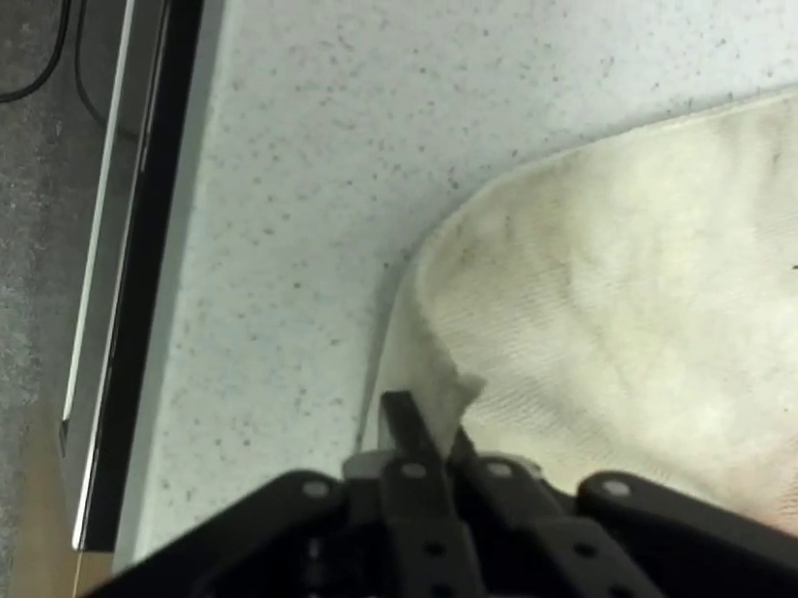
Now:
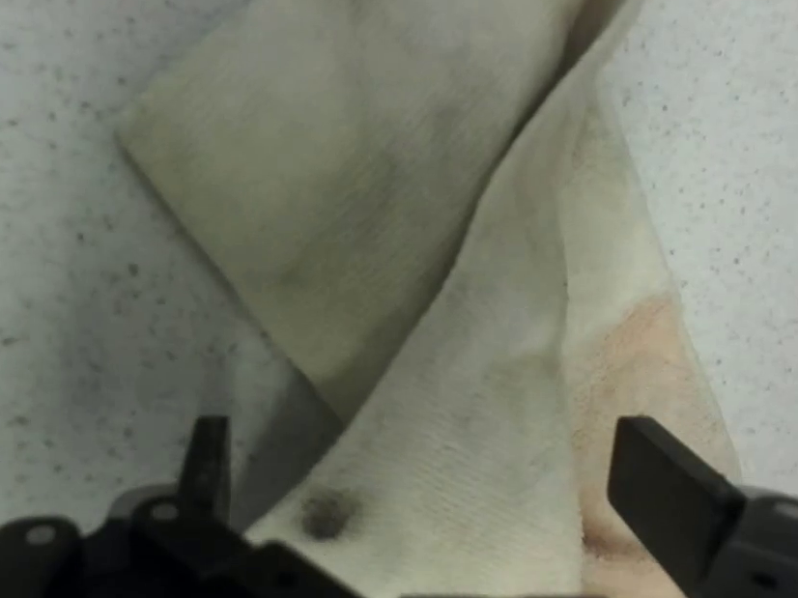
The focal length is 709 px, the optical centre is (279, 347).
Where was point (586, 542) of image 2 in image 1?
hidden
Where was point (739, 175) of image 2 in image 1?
out of view
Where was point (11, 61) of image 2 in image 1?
[353, 142]
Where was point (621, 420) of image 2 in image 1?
on the gripper
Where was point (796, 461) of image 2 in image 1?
out of view
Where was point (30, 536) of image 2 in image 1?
on the gripper
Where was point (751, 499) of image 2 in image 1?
on the gripper
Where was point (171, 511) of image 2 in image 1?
on the gripper
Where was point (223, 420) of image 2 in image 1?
on the gripper
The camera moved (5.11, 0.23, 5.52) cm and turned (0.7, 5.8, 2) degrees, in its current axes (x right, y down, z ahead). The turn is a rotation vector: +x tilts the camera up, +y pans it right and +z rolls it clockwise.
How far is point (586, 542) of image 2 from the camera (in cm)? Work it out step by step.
Match in image 1: hidden, so can't triangulate
Depth ≈ 22.6 cm
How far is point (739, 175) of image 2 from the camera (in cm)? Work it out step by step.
Match in image 1: out of view, so can't triangulate
Depth ≈ 24.7 cm
